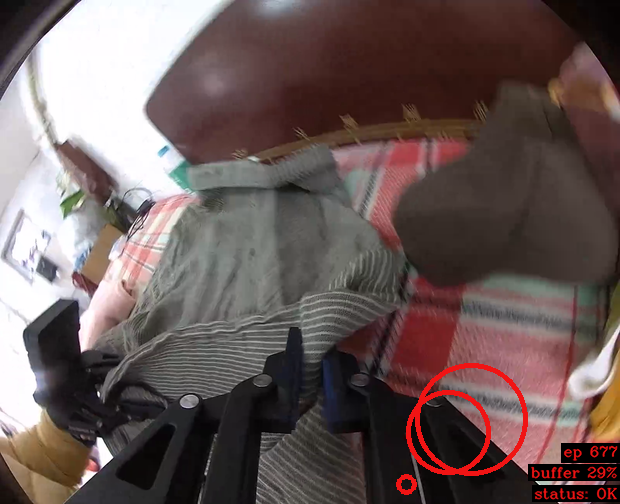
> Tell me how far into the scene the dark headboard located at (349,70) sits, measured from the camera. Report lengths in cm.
Around 16.6cm
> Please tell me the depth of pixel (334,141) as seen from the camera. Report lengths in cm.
Around 25.7cm
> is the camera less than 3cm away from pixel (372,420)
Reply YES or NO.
NO
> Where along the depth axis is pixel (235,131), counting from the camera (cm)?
Around 30.1cm
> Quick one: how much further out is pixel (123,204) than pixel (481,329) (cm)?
Around 84.5cm
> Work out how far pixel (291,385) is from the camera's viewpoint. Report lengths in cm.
Around 7.8cm
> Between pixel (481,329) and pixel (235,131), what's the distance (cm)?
Around 37.7cm
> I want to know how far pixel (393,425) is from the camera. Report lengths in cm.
Around 5.3cm
